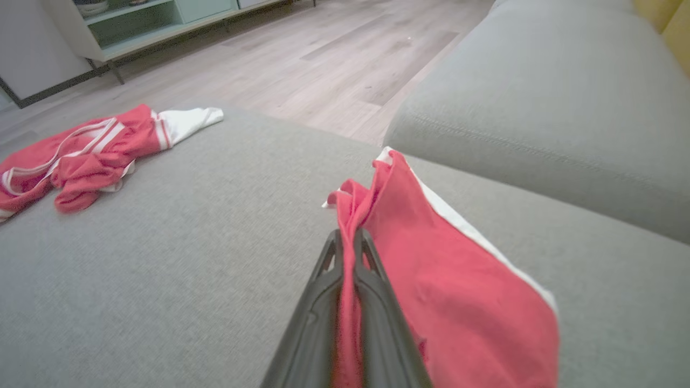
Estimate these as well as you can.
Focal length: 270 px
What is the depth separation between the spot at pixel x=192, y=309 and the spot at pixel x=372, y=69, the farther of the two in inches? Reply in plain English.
Subtracting the depth of the spot at pixel x=192, y=309 from that of the spot at pixel x=372, y=69 gives 50 in.
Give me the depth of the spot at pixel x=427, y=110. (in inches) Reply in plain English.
The spot at pixel x=427, y=110 lies at roughly 19 in from the camera.
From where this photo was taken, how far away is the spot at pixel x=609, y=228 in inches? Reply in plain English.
The camera's distance to the spot at pixel x=609, y=228 comes out to 10 in.
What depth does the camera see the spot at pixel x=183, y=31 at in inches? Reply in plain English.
The spot at pixel x=183, y=31 sits 67 in from the camera.
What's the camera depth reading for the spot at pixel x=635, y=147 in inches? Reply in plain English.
In camera coordinates, the spot at pixel x=635, y=147 has a depth of 15 in.
